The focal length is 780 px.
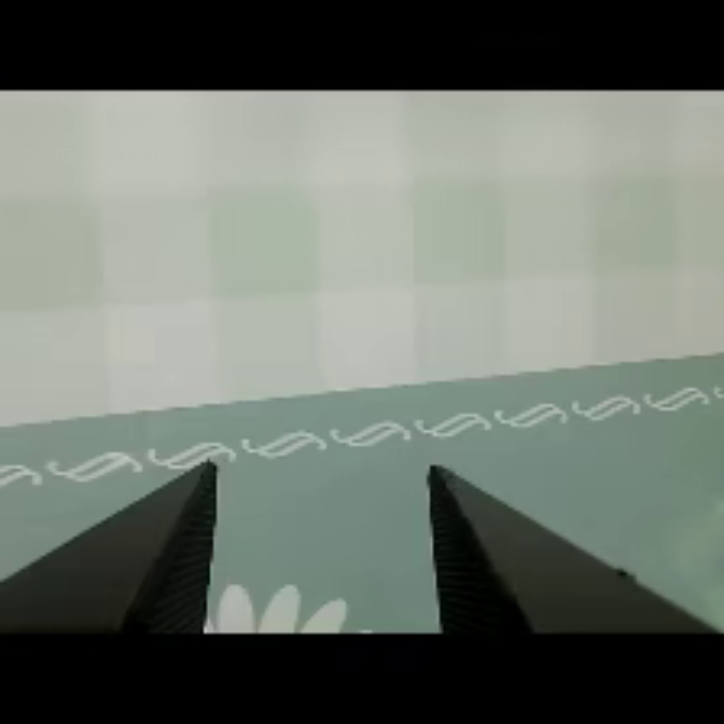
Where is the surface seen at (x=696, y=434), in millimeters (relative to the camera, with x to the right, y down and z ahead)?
(157, 26, 339)

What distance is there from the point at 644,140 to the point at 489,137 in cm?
6.9

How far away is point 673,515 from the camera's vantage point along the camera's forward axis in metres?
0.340

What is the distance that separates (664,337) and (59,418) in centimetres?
24.5

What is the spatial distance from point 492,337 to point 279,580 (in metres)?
0.126

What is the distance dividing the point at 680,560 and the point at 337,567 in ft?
0.516

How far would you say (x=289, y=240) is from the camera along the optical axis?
285mm

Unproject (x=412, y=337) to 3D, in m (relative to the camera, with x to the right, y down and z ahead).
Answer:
(0.029, -0.014, 0.301)

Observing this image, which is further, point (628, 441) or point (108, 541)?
point (628, 441)

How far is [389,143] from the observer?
0.955ft

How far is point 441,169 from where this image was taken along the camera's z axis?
0.297 m

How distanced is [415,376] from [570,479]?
83 mm

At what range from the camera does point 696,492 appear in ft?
1.122

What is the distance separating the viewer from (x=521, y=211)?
307 millimetres

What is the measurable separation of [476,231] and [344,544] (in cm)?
13.3

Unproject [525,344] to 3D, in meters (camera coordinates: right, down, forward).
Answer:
(0.076, -0.012, 0.313)

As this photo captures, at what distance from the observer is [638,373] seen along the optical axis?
328mm

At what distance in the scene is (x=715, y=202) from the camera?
32.8 centimetres

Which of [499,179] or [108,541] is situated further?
[499,179]

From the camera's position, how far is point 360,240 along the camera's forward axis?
0.292m
